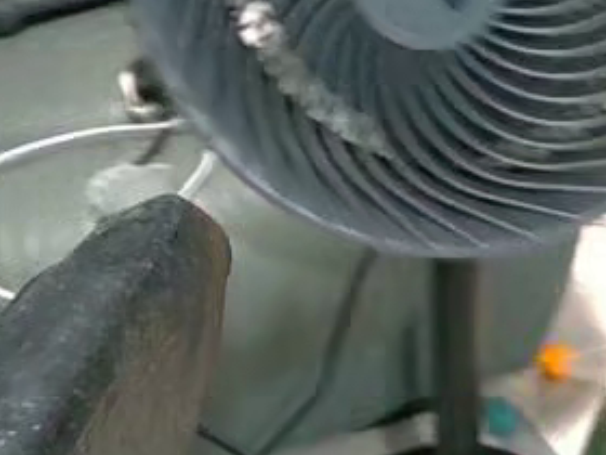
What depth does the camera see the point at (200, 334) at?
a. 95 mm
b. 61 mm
a
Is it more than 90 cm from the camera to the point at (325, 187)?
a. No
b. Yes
a
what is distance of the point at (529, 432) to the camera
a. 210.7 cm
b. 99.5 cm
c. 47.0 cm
b
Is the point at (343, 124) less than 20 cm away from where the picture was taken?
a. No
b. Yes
a
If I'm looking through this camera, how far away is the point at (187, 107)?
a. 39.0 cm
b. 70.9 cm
a
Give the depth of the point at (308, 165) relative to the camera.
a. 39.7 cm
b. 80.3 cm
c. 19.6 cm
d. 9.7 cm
a
